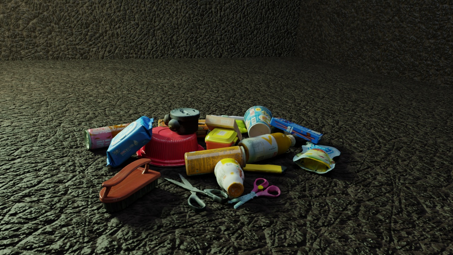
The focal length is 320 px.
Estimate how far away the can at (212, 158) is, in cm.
80.0
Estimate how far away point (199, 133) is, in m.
0.997
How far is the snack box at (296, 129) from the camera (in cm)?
102.8
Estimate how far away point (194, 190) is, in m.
0.714
